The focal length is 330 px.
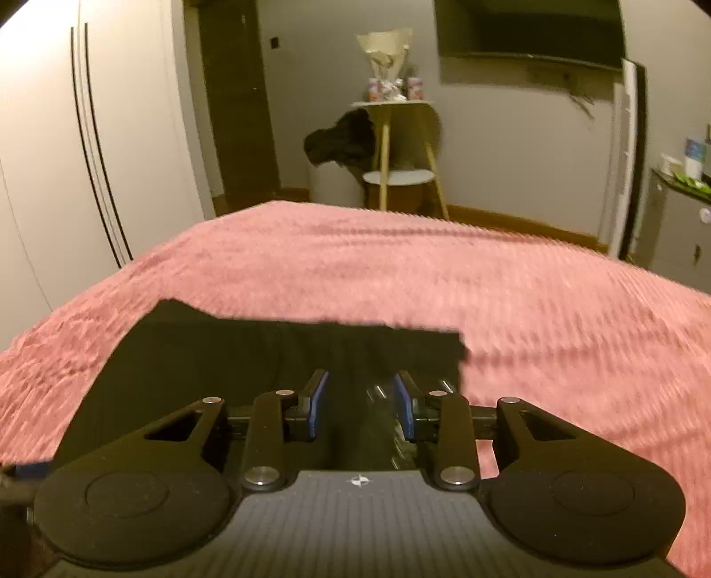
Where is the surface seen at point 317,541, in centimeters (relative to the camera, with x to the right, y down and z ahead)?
(-0.6, 3.6, 4.3)

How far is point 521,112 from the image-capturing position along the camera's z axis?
1.501 metres

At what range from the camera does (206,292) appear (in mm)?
453

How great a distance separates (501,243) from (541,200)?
1.584m

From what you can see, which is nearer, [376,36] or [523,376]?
[523,376]

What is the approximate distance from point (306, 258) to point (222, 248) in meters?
0.175

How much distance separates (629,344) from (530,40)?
1.793 m

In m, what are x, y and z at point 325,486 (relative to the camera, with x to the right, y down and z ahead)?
(-0.005, 0.033, 0.057)

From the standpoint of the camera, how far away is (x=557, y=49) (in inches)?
44.01

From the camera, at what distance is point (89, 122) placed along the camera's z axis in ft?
3.093

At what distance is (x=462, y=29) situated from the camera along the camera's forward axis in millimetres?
1342

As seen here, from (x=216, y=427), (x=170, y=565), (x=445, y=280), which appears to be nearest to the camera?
(x=170, y=565)

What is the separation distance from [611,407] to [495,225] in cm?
194.2

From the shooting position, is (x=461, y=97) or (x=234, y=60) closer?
(x=461, y=97)

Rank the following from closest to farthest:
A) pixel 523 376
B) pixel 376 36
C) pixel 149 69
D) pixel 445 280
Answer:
pixel 523 376 → pixel 445 280 → pixel 149 69 → pixel 376 36

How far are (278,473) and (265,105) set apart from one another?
288.4 cm

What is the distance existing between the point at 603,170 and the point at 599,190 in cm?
11.9

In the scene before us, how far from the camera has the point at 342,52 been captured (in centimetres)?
182.0

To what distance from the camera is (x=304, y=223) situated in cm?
61.1

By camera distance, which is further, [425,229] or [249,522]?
[425,229]

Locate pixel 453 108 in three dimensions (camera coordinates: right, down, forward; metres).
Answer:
(0.591, -1.166, 1.712)

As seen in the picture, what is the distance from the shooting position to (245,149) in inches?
102.57

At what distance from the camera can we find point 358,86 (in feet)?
6.276
